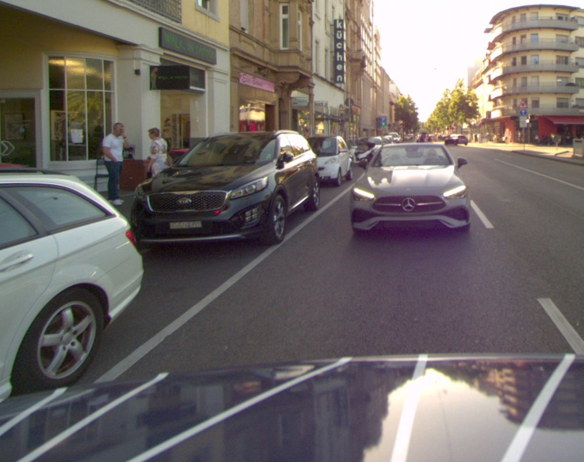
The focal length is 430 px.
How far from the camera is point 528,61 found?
47531 mm

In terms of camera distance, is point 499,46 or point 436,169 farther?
point 499,46

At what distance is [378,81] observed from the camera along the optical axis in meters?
62.6

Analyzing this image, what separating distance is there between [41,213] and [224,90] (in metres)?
12.8

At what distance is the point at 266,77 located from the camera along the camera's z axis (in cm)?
1861

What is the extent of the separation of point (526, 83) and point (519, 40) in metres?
5.78

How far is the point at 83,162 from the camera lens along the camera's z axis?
1358 cm

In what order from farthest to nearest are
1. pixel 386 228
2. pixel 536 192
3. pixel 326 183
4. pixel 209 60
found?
pixel 209 60, pixel 326 183, pixel 536 192, pixel 386 228

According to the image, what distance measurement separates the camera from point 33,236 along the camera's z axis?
345 centimetres

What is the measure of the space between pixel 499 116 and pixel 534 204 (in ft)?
183

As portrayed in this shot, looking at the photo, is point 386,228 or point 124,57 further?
point 124,57

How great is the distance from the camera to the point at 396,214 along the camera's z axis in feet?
19.7

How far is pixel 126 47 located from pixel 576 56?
56616 millimetres

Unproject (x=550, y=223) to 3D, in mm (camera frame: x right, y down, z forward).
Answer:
(4521, 9, 6949)

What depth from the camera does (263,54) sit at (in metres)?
18.5

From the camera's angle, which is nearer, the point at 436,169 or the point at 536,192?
the point at 436,169

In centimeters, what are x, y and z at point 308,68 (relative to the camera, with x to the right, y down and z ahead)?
(76, -791, 2129)

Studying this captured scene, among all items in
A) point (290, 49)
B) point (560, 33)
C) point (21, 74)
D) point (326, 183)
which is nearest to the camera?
point (21, 74)

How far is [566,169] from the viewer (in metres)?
16.3

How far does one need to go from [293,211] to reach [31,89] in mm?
6400

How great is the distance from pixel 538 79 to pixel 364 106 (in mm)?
23214

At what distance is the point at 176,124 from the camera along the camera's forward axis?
52.4ft

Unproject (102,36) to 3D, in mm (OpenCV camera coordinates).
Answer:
(-3886, -4155, 10169)
